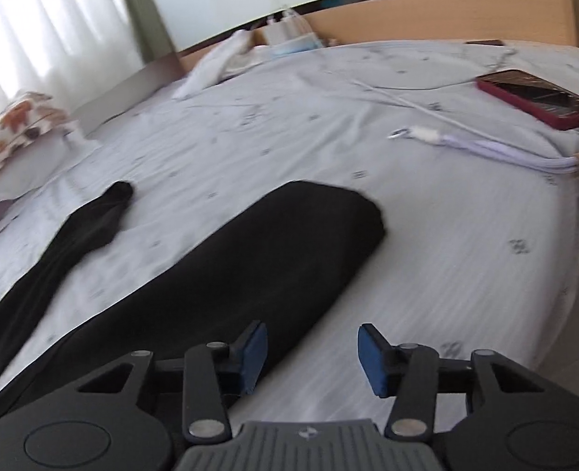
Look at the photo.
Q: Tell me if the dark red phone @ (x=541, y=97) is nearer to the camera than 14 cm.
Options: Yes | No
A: No
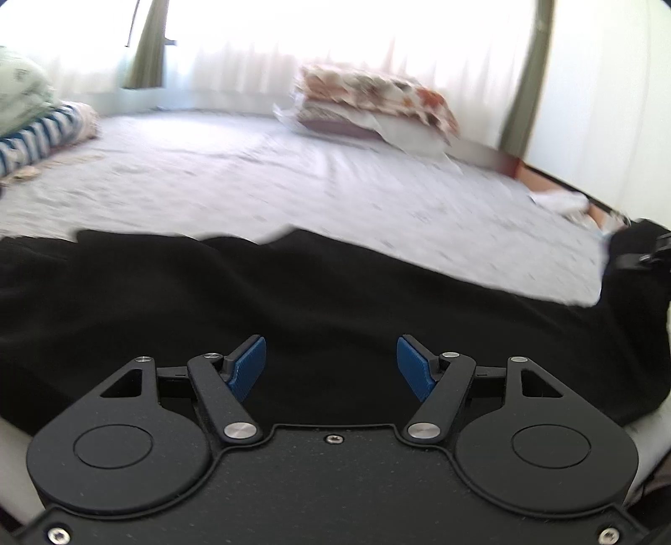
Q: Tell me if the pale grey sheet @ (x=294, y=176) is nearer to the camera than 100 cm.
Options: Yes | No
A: Yes
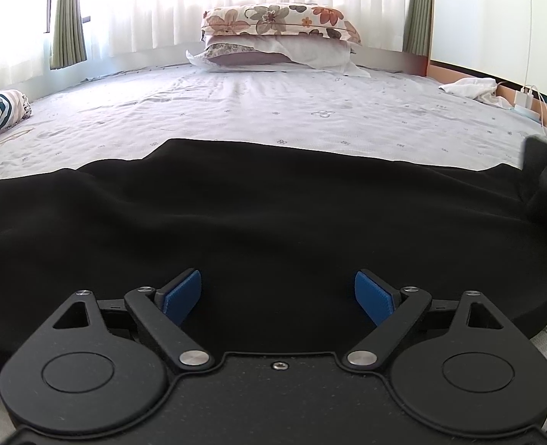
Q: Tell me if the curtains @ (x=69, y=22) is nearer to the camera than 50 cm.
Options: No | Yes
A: No
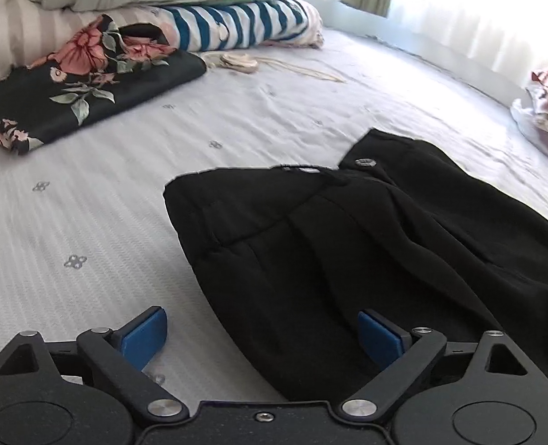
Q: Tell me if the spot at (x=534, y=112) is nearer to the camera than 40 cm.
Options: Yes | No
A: No
